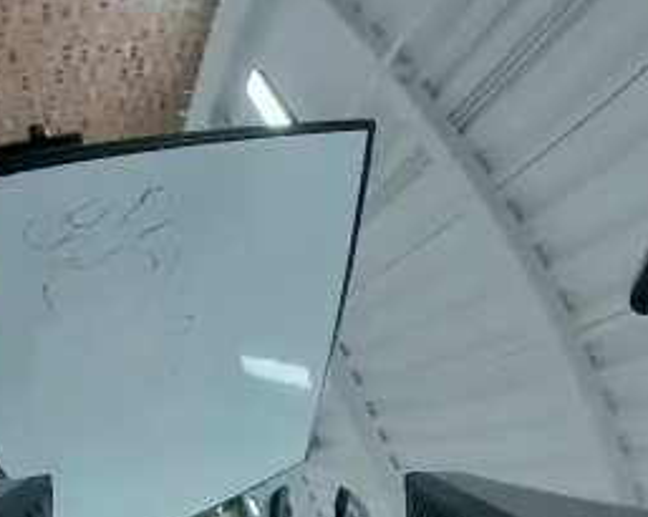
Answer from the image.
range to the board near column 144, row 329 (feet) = 2.0
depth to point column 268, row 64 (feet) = 9.0
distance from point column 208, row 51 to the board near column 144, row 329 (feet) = 9.2
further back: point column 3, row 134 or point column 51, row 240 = point column 3, row 134
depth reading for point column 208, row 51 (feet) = 8.9
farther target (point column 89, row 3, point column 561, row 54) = point column 89, row 3
